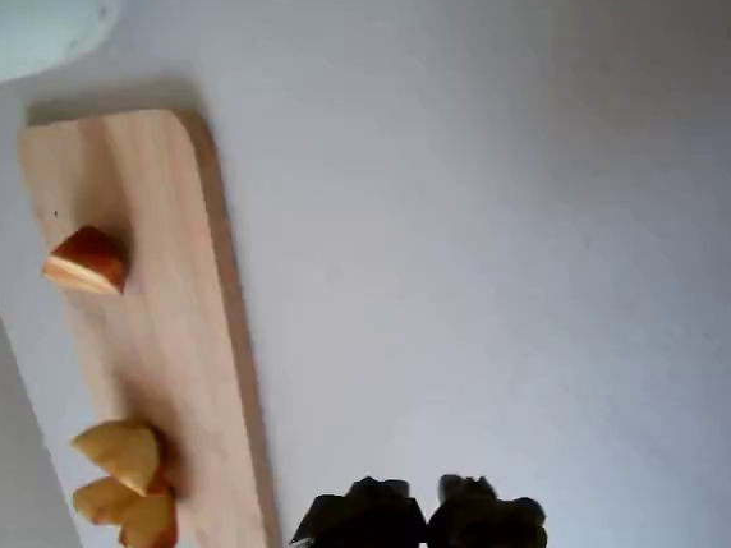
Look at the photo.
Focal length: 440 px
How much further from the lens than the spot at x=346, y=374 is the spot at x=210, y=440 (inches)? Digits only.
1.9

Measured from the camera, is the spot at x=444, y=192 farther than the spot at x=84, y=208? Reply YES or NO.
NO.

What depth does the camera see the spot at x=329, y=105 at (inches)? Digits only.
5.1

What's nearer the camera in this picture, the spot at x=283, y=212 or the spot at x=249, y=364?
spot at x=283, y=212

How distant is the spot at x=329, y=105 from the spot at x=444, y=192 (inches)? Digits only.
1.6

